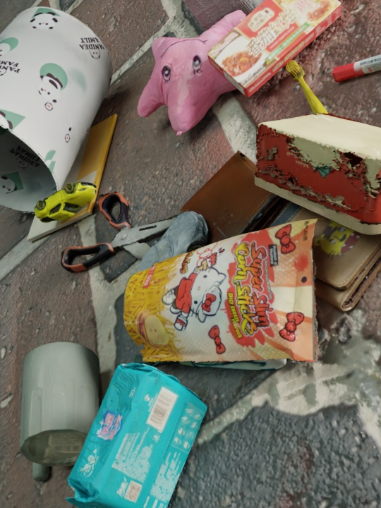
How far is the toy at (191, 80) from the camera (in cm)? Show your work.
Edges: (137, 114), (245, 14)
True size ≈ 19.5 cm
Size in the image = √((245 - 137)² + (114 - 14)²) = 147 px
Focal length ≈ 650 px
Depth = focal length · true size / size in the image = 650 · 19.5 / 147 = 86.2 cm
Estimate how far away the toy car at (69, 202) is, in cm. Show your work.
Edges: (38, 219), (95, 185)
True size ≈ 9.5 cm
Size in the image = √((95 - 38)² + (219 - 185)²) = 66 px
Depth = focal length · true size / size in the image = 650 · 9.5 / 66 = 93.6 cm
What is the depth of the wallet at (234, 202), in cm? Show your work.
Edges: (181, 210), (240, 152)
True size ≈ 9.0 cm
Size in the image = √((240 - 181)² + (210 - 152)²) = 83 px
Depth = focal length · true size / size in the image = 650 · 9.0 / 83 = 70.5 cm
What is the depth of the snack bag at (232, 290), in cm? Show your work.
Edges: (125, 290), (314, 291)
True size ≈ 17.5 cm
Size in the image = √((314 - 125)² + (291 - 290)²) = 189 px
Depth = focal length · true size / size in the image = 650 · 17.5 / 189 = 60.2 cm
